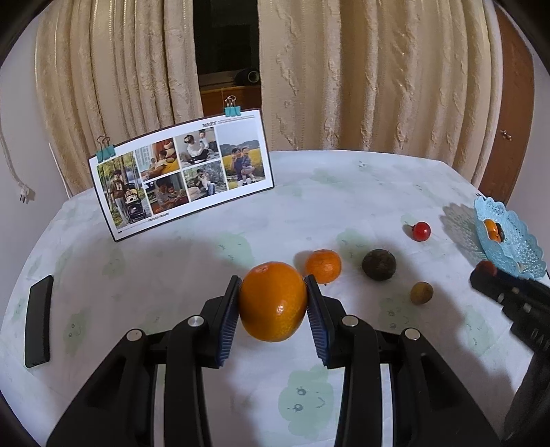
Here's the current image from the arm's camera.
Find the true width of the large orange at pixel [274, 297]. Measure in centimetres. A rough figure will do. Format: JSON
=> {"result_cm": 3}
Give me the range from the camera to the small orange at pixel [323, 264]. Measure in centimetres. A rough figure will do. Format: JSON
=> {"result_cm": 20}
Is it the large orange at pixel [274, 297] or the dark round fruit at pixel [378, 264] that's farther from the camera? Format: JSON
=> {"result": "dark round fruit"}
